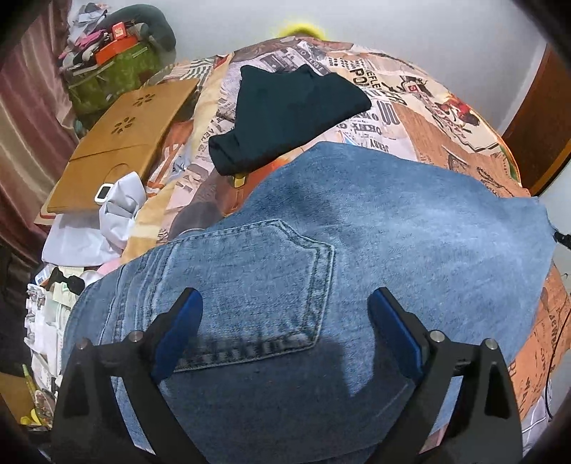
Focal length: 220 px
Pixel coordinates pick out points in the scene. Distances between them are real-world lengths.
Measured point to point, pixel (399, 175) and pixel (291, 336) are 17 centimetres apart.
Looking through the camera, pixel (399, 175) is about 18 centimetres away.
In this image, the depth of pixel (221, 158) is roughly 30 centimetres.
